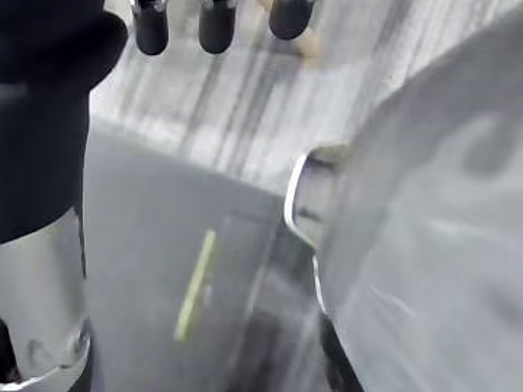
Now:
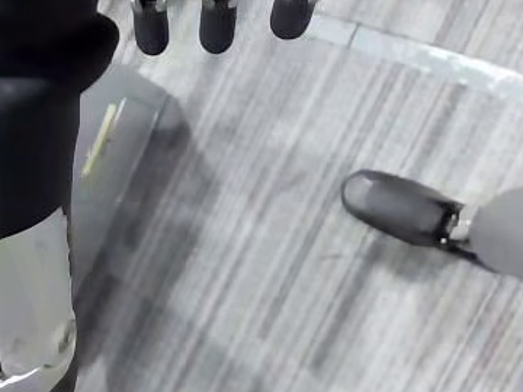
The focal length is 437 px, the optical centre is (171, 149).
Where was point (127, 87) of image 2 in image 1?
[228, 202]
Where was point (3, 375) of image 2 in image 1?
on the gripper
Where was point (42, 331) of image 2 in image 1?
on the gripper
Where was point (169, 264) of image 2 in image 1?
out of view
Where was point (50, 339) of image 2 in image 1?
on the gripper
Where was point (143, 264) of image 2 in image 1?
out of view
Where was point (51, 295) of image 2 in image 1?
on the gripper
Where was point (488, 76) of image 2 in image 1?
out of view
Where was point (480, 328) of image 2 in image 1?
out of view
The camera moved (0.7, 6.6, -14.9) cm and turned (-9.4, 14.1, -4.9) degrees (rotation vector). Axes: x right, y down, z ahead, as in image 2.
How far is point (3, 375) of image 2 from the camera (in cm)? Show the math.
In image 1: it moves with the camera, so can't triangulate
Depth by eye: about 6.2 cm
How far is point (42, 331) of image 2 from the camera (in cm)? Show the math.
In image 1: it moves with the camera, so can't triangulate
Depth by eye: about 6.3 cm
